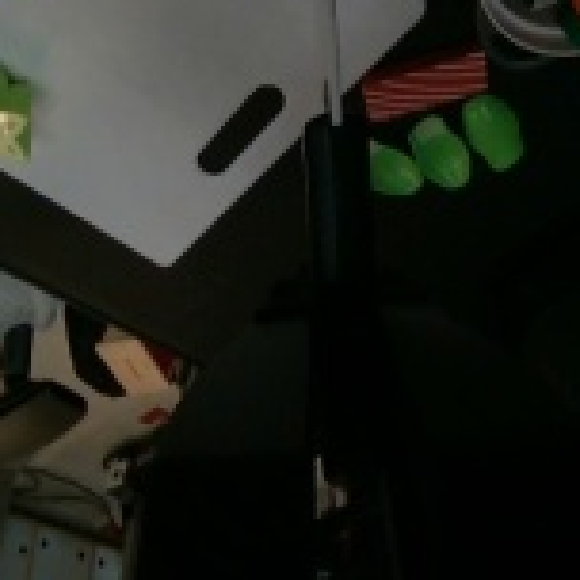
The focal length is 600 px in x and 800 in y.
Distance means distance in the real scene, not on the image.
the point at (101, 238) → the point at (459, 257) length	0.292 m
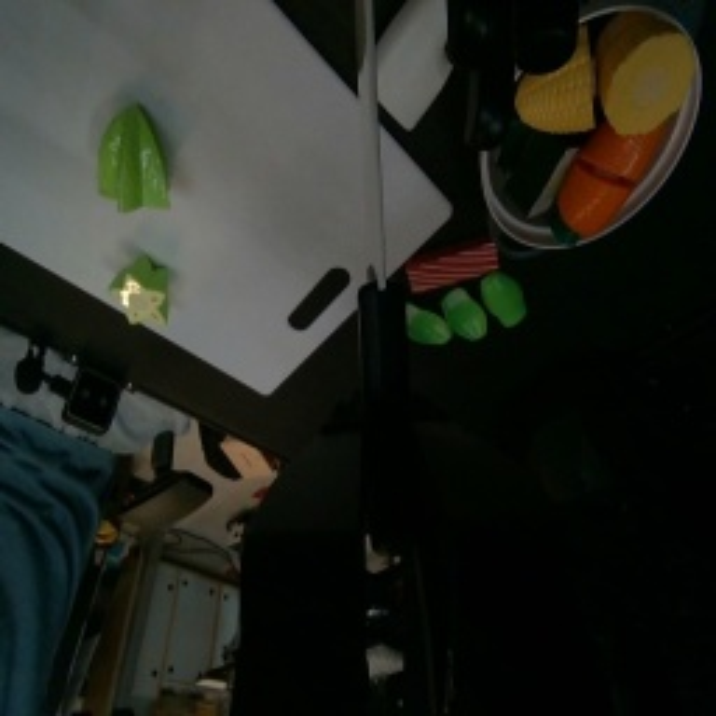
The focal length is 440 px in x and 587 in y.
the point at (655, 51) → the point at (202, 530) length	2.816 m
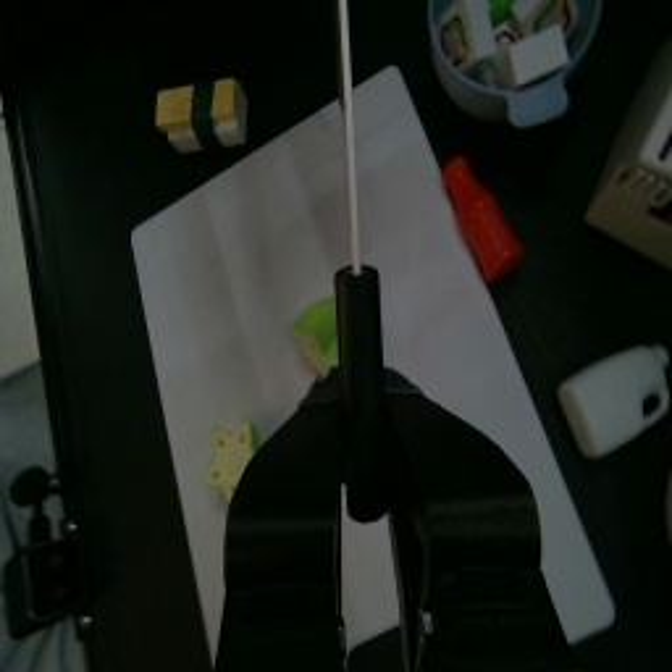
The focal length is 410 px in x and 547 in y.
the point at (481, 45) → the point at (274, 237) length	0.185 m
